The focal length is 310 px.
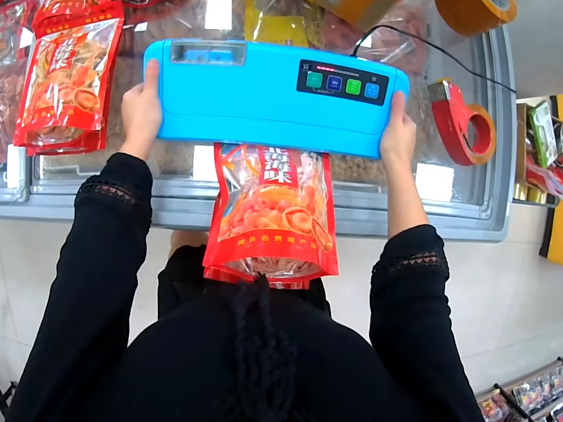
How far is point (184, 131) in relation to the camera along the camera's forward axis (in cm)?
40.9

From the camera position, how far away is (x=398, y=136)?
0.412 meters

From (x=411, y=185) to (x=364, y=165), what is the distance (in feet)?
0.843

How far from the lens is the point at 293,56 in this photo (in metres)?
0.371

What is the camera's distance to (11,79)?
1.554 feet

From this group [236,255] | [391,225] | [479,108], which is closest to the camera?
[236,255]

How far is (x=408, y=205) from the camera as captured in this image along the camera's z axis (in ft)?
1.299

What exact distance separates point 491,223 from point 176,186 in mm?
643

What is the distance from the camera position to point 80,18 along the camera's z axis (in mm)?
368

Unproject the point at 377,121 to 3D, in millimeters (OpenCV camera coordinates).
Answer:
(141, -130, 425)

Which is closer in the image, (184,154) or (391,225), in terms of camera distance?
(391,225)

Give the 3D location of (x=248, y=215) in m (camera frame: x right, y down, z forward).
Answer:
(-0.038, 0.005, 0.354)

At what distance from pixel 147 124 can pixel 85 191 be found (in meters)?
0.121

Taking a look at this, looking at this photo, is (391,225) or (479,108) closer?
(391,225)

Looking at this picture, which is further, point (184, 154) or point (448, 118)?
point (184, 154)

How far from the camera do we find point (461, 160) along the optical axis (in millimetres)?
515

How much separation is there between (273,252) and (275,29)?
0.551 meters

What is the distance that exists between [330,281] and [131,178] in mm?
1936

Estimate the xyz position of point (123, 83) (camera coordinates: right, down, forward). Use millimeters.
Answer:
(-317, -270, 539)

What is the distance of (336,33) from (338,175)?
321mm

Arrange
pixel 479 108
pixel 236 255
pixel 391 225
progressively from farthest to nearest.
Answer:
pixel 479 108 → pixel 391 225 → pixel 236 255

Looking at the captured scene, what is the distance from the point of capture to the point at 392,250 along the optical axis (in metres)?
0.385

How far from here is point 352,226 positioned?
50.8cm
